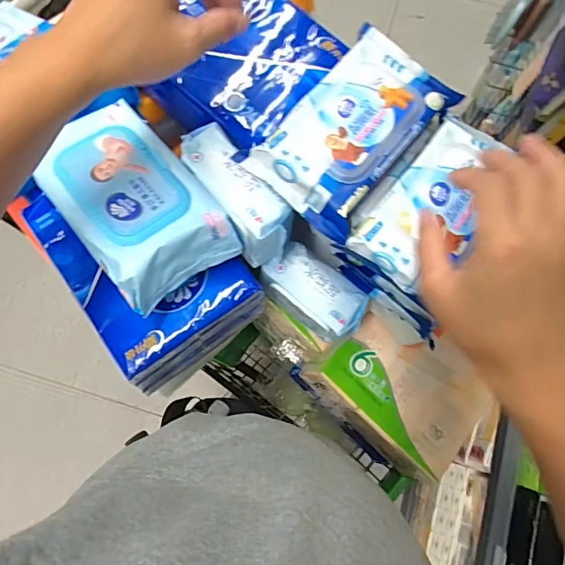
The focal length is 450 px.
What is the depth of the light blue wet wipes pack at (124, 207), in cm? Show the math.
Edges: (68, 123), (189, 278)
Physical size ≈ 17.4 cm
Apparent size = √((189 − 68)² + (278 − 123)²) = 197 px
Distance from the camera = focal length × physical size / apparent size = 450 × 17.4 / 197 = 39.7 cm
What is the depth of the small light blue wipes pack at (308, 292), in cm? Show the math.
Edges: (271, 261), (356, 328)
Physical size ≈ 11.3 cm
Apparent size = √((356 − 271)² + (328 − 261)²) = 108 px
Distance from the camera = focal length × physical size / apparent size = 450 × 11.3 / 108 = 47.1 cm
